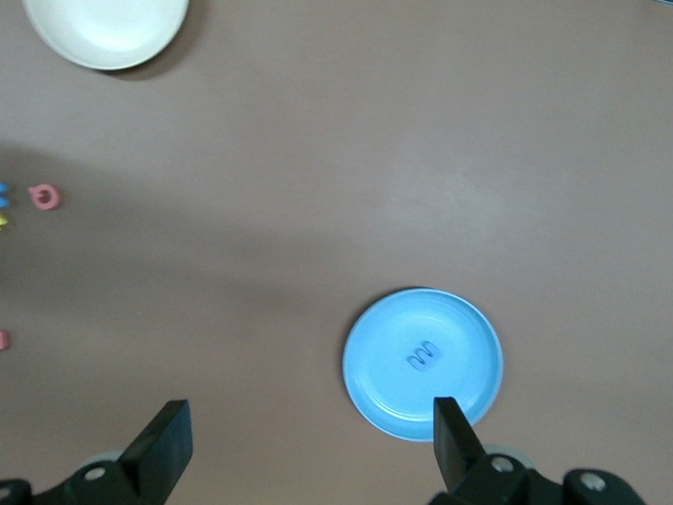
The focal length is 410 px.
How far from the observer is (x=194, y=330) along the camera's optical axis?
548 mm

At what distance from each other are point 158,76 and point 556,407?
2.188 ft

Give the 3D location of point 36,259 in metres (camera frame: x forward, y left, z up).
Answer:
(0.549, 0.400, -0.010)

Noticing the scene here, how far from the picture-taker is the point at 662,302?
1.692 feet

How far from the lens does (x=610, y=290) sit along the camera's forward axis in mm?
518

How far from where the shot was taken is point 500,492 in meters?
0.093

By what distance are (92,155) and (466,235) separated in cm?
49.2

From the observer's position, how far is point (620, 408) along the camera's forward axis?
0.530 metres

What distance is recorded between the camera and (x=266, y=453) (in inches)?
22.02

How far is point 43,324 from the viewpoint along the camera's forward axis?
557 millimetres

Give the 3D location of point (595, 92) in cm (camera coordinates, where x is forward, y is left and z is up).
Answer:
(49.7, -31.7, 19.6)

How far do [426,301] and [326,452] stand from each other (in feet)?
0.806

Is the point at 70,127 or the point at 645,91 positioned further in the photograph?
the point at 70,127

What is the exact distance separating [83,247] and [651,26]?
2.491 ft

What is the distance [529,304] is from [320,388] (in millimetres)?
292

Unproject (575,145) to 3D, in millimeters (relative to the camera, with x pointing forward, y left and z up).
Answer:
(504, -296, 132)

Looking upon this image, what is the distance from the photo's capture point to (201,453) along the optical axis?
1.851 feet

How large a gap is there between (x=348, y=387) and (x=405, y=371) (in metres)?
0.078

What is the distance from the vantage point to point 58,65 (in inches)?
20.63

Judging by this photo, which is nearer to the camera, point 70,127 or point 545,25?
point 545,25
